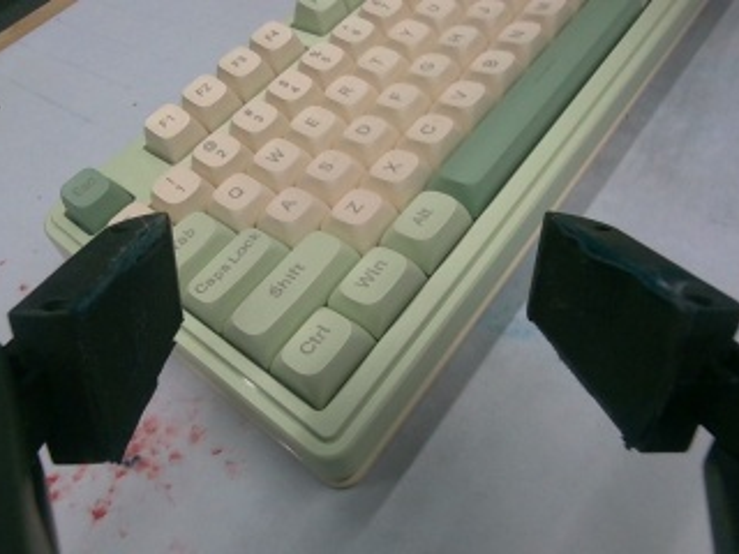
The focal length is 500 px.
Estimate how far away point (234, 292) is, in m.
0.140
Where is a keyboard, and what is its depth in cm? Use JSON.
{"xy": [356, 167], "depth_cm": 15.8}
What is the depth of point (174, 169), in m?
0.167
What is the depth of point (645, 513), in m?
0.112
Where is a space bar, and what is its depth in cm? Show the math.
Location: (472, 178)
Edges: (521, 81), (560, 114)
Apparent size = √((560 − 521)² + (114 − 81)²) = 51 px
Real size ≈ 1.6 cm
Distance = focal length × real size ÷ apparent size = 500 × 1.6 ÷ 51 = 15.7 cm
